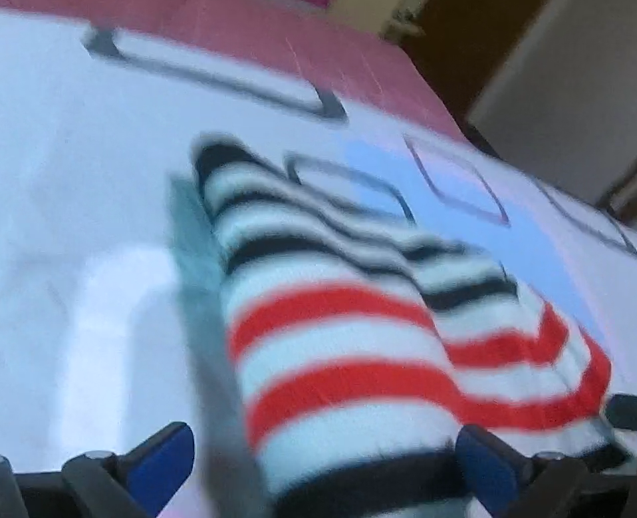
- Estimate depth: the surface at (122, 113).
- 30.3cm
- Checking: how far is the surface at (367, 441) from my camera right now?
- 14.2cm
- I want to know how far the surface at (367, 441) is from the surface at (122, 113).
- 26.5cm
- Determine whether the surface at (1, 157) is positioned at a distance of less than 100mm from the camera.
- no
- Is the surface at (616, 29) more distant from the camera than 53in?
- yes
